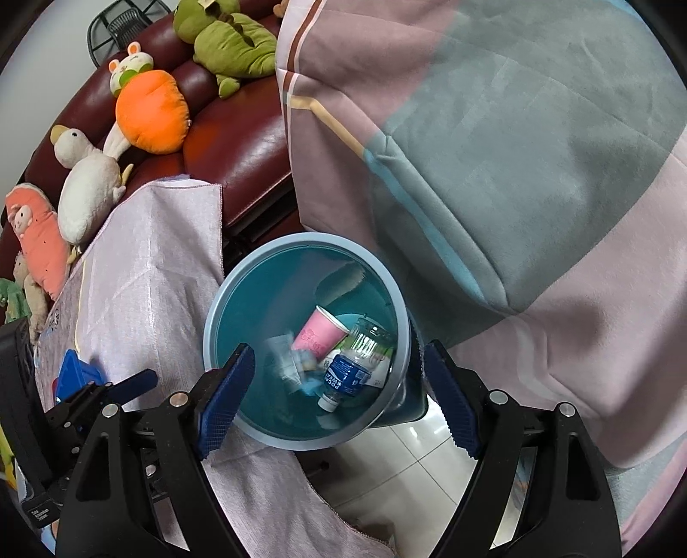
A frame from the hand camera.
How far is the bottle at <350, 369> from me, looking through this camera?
It's roughly 37.8cm from the lens.

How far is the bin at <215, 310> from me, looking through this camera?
It's roughly 29.5cm from the lens.

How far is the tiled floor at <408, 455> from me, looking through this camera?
It's roughly 51.9cm from the lens.

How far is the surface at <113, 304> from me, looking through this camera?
It's roughly 27.7cm from the lens.

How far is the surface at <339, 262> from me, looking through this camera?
It's roughly 31.5cm from the lens.

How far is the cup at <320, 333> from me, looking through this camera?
It's roughly 41.0cm from the lens.

